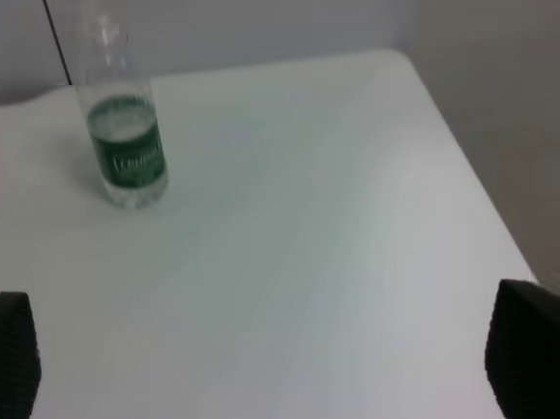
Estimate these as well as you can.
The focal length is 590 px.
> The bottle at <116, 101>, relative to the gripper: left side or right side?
The lateral correction needed for the bottle at <116, 101> is to the left.
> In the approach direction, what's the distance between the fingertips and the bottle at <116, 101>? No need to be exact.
Depth-wise, along the approach, the bottle at <116, 101> lies in front of the fingers by 14 inches.
